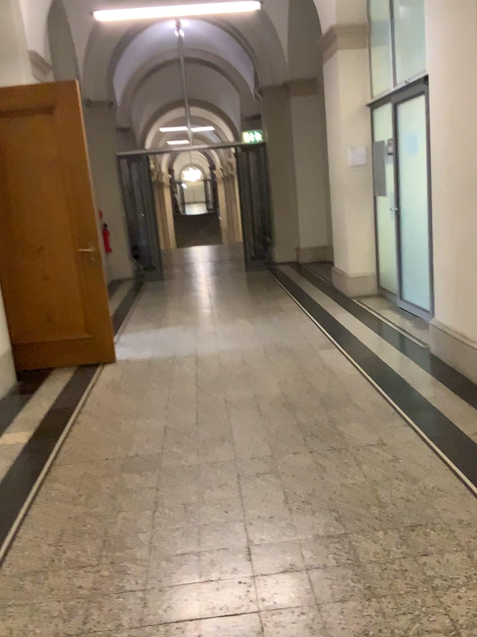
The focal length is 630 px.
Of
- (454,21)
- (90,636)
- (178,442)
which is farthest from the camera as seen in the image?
(454,21)

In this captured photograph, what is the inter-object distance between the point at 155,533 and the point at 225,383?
2.01 metres

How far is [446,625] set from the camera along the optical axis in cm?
198

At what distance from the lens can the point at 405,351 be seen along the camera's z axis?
16.1ft

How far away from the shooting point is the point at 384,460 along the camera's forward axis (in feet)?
10.3

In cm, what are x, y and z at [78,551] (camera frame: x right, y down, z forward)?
(-66, 96, 258)

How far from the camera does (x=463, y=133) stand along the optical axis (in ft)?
12.9

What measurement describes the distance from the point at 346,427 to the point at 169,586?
1.61 meters

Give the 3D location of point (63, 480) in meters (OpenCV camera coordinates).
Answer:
(-0.90, 0.84, 3.23)

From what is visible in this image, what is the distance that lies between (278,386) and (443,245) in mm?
1515

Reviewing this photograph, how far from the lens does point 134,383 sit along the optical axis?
4.77 meters

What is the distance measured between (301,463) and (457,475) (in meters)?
0.75

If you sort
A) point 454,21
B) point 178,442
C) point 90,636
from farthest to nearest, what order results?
1. point 454,21
2. point 178,442
3. point 90,636

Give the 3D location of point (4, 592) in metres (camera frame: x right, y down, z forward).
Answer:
(-0.88, 1.03, 2.35)

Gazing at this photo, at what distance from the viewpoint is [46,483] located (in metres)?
3.22

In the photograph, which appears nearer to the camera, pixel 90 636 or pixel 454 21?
pixel 90 636

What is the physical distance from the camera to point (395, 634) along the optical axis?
196cm

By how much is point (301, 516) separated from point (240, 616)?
0.66m

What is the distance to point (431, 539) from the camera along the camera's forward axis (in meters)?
2.44

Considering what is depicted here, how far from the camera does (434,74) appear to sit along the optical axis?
4268 mm

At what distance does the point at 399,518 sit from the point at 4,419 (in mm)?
2785
